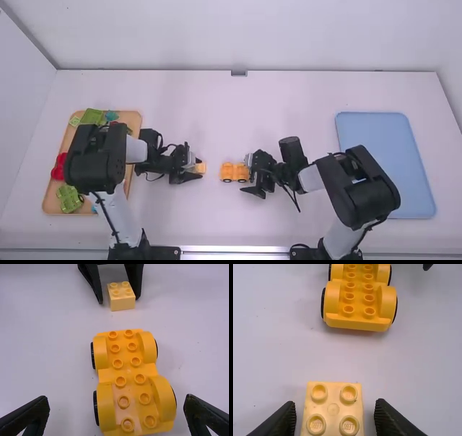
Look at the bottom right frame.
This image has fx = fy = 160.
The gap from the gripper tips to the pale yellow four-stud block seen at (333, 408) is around 13 millimeters.
